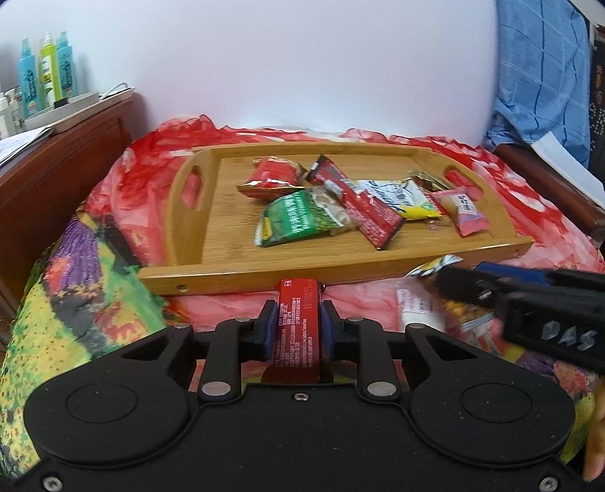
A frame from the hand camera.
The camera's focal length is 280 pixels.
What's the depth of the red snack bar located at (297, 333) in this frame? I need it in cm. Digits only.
11.4
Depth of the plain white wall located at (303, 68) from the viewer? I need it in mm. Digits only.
559
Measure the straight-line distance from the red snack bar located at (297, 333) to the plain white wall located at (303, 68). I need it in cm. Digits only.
61.6
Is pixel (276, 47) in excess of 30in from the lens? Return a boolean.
false
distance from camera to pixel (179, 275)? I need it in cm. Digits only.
18.1
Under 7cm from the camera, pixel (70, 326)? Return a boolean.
false
